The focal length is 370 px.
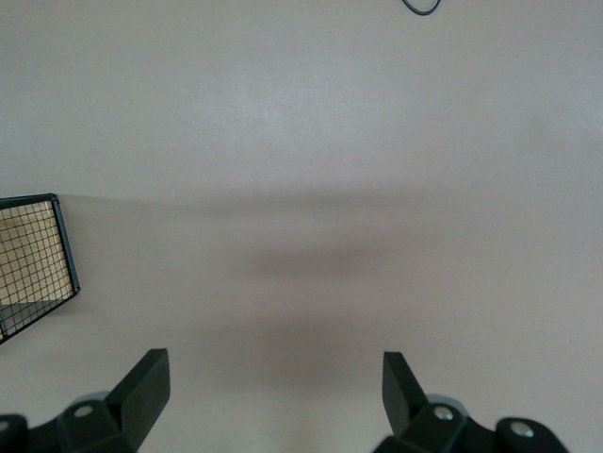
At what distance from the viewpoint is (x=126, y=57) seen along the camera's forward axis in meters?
0.497

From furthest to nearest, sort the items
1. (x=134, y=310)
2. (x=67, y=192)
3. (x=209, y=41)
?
1. (x=134, y=310)
2. (x=67, y=192)
3. (x=209, y=41)

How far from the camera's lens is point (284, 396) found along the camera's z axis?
2.023 feet

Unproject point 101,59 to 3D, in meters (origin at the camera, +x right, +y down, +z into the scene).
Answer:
(-0.279, -0.231, 0.497)

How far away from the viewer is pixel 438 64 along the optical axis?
0.506m

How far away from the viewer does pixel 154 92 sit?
19.98 inches

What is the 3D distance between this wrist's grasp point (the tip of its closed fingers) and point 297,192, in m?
0.394

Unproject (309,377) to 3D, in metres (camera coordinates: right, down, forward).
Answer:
(0.010, 0.251, 0.610)

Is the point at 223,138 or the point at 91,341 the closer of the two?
the point at 223,138

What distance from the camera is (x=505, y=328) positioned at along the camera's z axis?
596 mm

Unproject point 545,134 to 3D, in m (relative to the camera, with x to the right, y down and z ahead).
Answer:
(0.353, -0.137, 0.529)

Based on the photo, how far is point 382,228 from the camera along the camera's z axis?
556mm

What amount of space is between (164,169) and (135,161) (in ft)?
0.142

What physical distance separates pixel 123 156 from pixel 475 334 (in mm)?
615

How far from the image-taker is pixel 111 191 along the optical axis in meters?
0.537

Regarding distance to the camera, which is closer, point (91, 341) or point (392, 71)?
point (392, 71)

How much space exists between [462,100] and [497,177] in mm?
127

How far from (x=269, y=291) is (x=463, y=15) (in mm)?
481

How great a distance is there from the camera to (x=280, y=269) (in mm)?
567

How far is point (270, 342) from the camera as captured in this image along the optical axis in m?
0.594

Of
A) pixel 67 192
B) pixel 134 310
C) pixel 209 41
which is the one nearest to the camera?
pixel 209 41

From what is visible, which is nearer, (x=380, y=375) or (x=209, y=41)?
(x=209, y=41)

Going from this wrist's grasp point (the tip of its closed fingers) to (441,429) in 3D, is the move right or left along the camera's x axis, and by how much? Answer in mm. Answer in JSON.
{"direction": "right", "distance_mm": 48}

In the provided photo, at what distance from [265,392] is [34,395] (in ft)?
1.274

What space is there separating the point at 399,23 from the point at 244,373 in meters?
0.580

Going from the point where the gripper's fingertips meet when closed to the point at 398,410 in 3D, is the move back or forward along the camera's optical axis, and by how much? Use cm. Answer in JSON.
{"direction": "back", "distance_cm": 3.8}

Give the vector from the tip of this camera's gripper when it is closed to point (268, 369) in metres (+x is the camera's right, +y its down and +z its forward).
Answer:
(-0.047, 0.175, 0.441)
